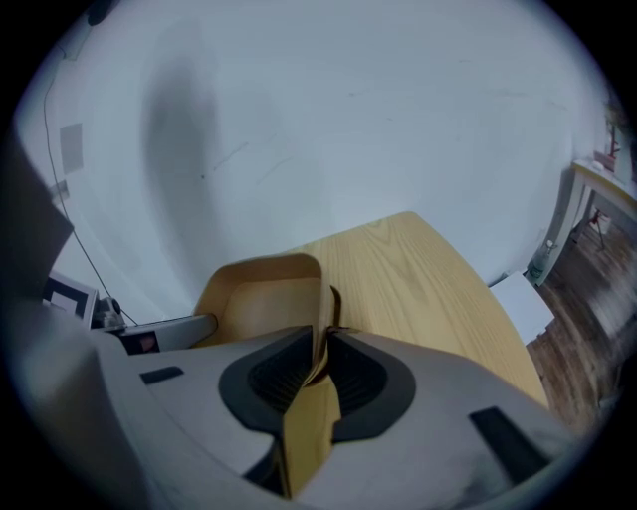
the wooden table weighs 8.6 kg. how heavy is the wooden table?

the wooden table weighs 8.6 kg.

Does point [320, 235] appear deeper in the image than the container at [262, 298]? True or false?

True.

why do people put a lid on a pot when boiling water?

a lid keeps the heat in so the water boils faster.

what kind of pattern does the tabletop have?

it has a light wood grain pattern.

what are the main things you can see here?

tan tray, wooden table, gripper, white wall, cable

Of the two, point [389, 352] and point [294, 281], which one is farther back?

Point [294, 281].

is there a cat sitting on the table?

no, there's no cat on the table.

